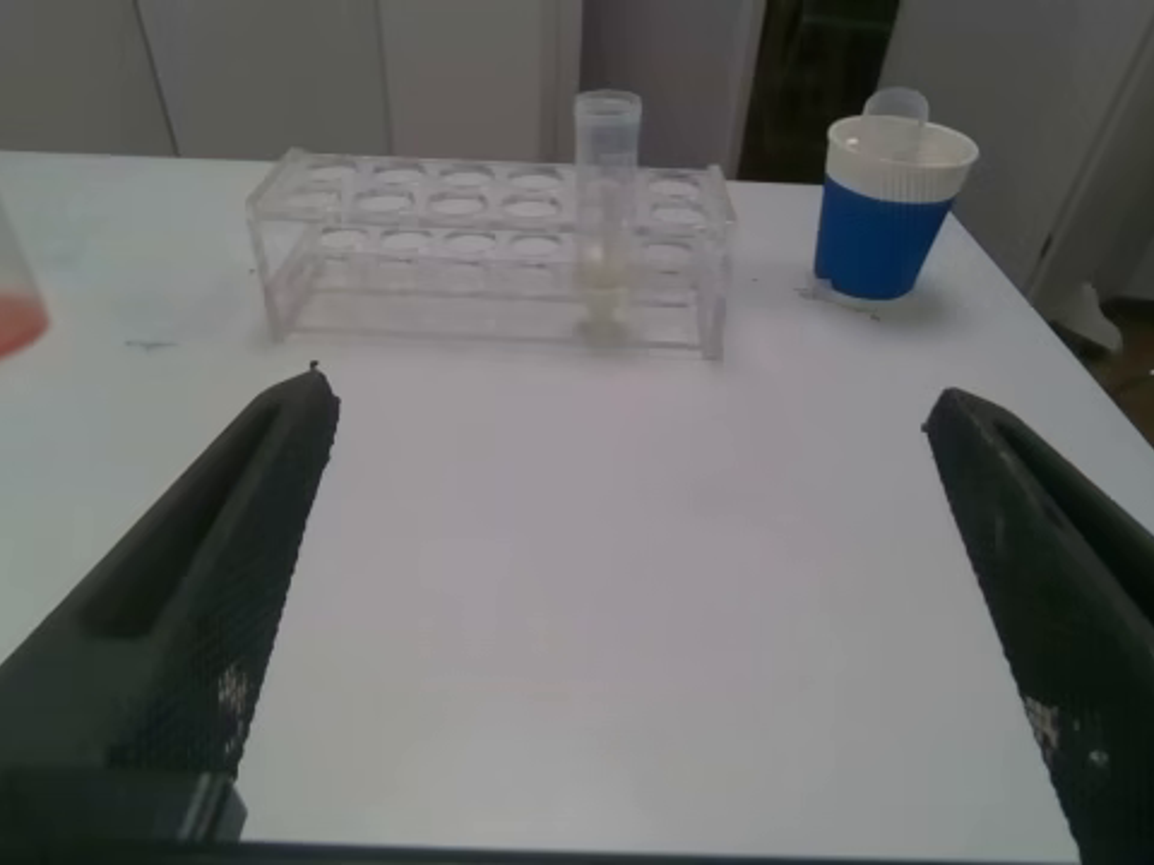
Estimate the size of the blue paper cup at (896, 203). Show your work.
Real span ≈ 9.7 cm
Edges: (885, 298), (906, 119)
Apparent span = sqrt((906 - 885)^2 + (298 - 119)^2) = 180 px
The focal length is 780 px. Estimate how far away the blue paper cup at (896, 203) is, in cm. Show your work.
Depth = focal length * real span / apparent span = 780 * 9.7 / 180 = 42.0 cm
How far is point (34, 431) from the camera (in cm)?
35.4
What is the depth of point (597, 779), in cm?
23.8
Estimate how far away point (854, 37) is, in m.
2.491
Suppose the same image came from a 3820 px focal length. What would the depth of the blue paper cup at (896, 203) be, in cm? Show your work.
Depth = focal length * real span / apparent span = 3820 * 9.7 / 180 = 205.9 cm
